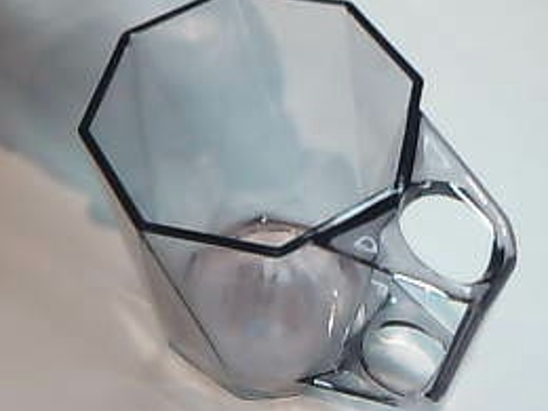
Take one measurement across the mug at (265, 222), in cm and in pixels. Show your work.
Actual span: about 7.7 cm
Opposite edges: (147, 276), (444, 142)
Apparent span = sqrt((444 - 147)^2 + (276 - 142)^2) = 326 px
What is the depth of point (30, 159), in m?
0.34
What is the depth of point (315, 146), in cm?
28.0
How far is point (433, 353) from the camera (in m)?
0.27
